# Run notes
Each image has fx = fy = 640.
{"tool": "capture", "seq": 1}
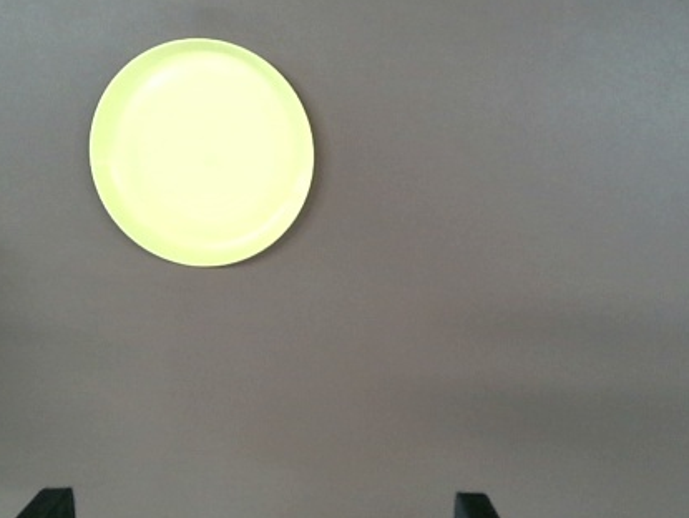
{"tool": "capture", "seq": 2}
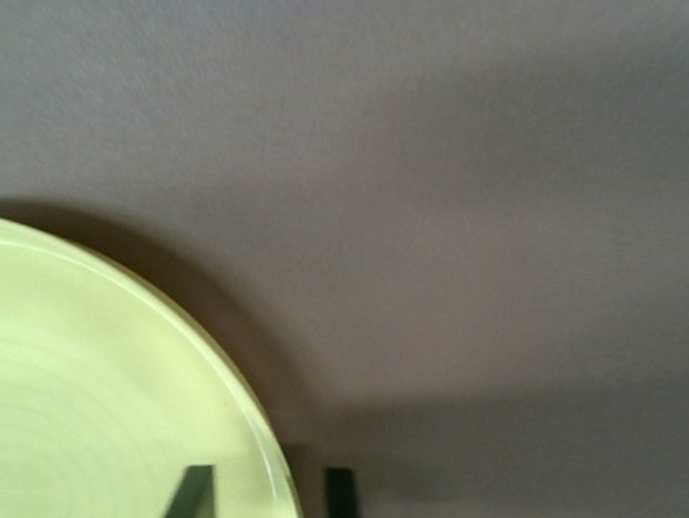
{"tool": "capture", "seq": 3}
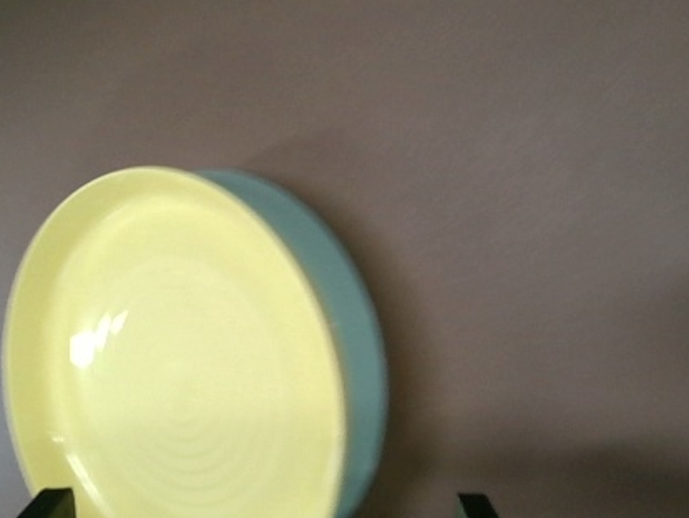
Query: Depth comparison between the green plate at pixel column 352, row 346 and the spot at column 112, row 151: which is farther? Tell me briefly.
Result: The spot at column 112, row 151, by depth.
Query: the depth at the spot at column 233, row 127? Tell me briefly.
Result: Somewhere near 27.9 centimeters.
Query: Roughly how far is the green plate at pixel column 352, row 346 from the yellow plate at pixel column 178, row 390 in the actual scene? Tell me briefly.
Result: ~8.9 centimeters
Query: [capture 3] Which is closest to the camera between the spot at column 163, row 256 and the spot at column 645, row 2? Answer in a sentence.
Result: The spot at column 645, row 2 is nearer the lens.
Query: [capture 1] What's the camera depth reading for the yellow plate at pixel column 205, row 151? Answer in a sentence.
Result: It's roughly 53.5 centimeters from the lens.
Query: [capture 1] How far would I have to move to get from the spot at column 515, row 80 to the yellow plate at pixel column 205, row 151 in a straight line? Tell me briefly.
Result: Around 26.1 centimeters, point to point.
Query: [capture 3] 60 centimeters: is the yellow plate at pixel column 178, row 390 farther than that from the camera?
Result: Nope.
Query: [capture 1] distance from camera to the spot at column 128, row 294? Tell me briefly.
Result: Looks like 56.0 centimeters.
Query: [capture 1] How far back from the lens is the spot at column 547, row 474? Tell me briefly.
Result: Estimated at 59.8 centimeters.
